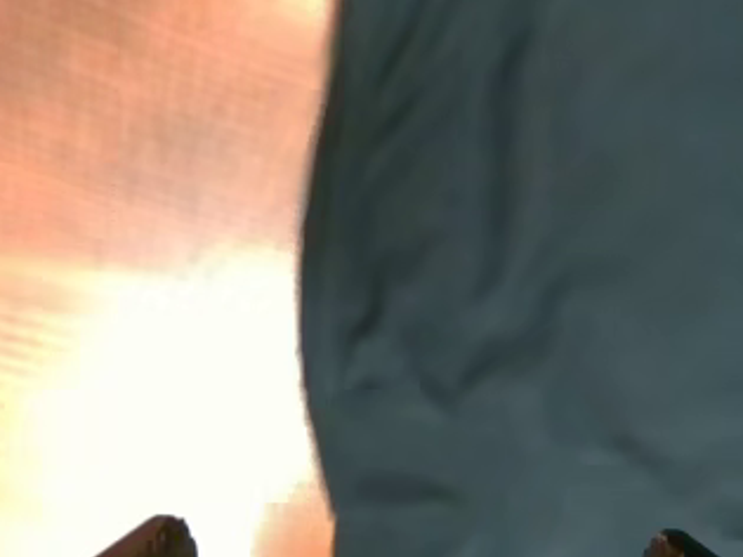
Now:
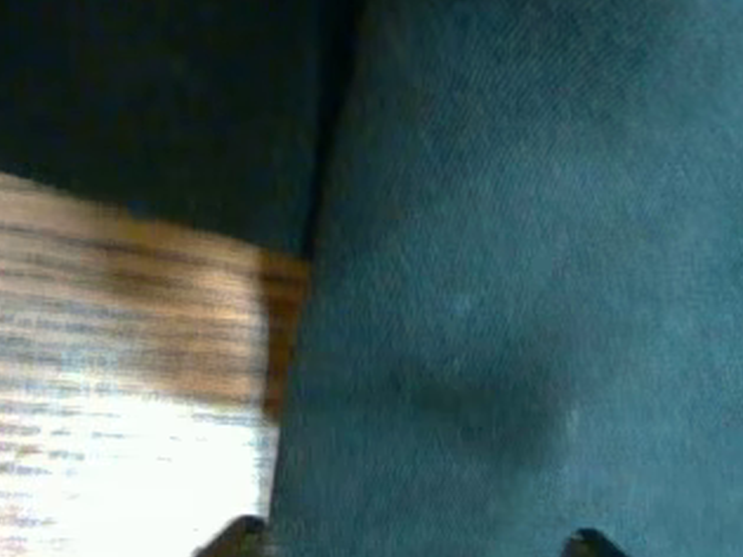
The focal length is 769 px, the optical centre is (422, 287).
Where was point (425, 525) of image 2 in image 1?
[569, 211]
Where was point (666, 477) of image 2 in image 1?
[686, 219]
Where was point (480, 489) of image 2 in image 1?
[599, 199]
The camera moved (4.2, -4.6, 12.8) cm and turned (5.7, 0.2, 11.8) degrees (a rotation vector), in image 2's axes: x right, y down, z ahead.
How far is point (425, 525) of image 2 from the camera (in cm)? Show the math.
Match in image 1: (569, 211)
Lens distortion: small
Without the rotation = (569, 211) rotated by (-5.7, -0.2, -11.8) degrees = (555, 259)
Parallax in y = 259 − 525 = -266 px
Pixels from centre = 259 − 287 = -28 px
Depth = (focal length × move down − pixels from centre × move ahead) / parallax = (769 × (-4.6) − (-28) × 12.8) / (-266) = (-3537.4 − (-358.4)) / (-266) = -3179 / (-266) = 12.0 cm
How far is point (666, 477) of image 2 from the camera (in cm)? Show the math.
Match in image 1: (686, 219)
Lens distortion: small
Without the rotation = (686, 219) rotated by (-5.7, -0.2, -11.8) degrees = (670, 243)
Parallax in y = 243 − 477 = -234 px
Pixels from centre = 243 − 287 = -44 px
Depth = (focal length × move down − pixels from centre × move ahead) / parallax = (769 × (-4.6) − (-44) × 12.8) / (-234) = (-3537.4 − (-563.2)) / (-234) = -2974.2 / (-234) = 12.7 cm
